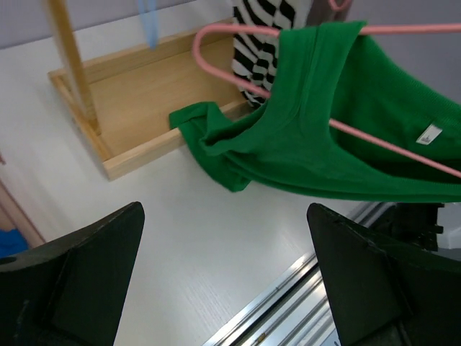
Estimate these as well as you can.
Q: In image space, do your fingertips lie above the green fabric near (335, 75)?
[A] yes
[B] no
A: B
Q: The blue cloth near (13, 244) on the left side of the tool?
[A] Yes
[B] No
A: A
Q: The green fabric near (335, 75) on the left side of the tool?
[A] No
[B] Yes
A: A
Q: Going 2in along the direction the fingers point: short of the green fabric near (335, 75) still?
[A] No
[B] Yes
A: B
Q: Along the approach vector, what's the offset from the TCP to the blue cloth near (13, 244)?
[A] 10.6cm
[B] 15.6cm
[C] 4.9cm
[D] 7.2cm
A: A
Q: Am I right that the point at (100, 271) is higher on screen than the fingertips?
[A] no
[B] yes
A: A
